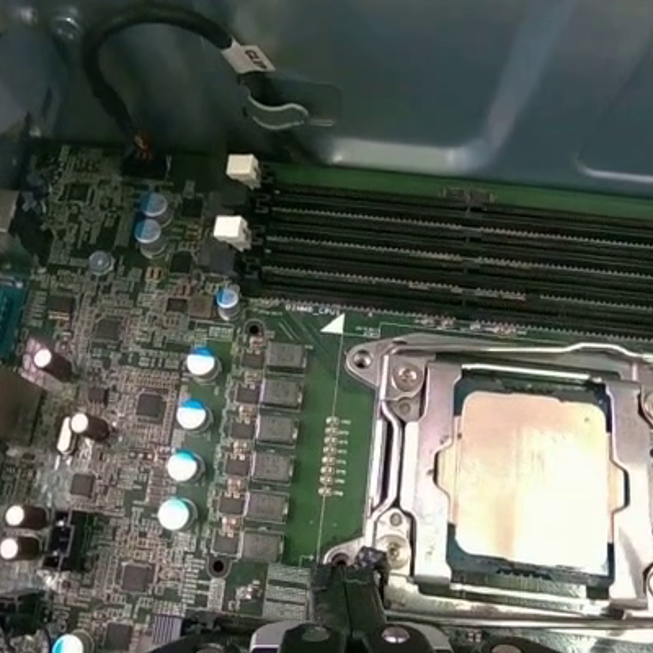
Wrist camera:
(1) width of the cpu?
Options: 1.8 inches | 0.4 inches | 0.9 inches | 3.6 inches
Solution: 1.8 inches
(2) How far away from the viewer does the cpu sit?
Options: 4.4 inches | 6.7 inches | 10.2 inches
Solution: 6.7 inches
